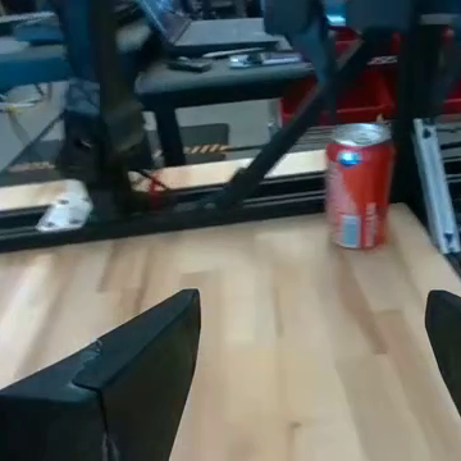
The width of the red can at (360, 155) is 61 millimetres.
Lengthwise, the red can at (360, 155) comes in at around 126 millimetres.
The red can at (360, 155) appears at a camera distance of 381 millimetres.
